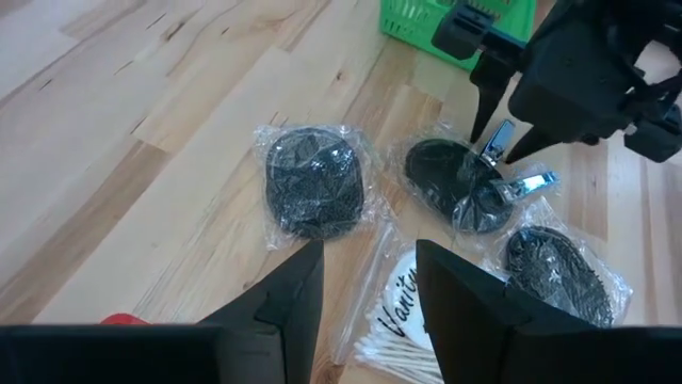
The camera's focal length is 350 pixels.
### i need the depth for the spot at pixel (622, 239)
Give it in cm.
30.4 cm

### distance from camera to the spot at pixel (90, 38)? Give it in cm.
29.3 cm

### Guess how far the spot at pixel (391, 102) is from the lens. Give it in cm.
32.6 cm

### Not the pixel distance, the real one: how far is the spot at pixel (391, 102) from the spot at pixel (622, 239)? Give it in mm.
240 mm

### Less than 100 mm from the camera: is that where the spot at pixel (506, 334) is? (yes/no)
yes

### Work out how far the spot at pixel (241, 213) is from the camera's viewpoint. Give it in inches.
9.8 in

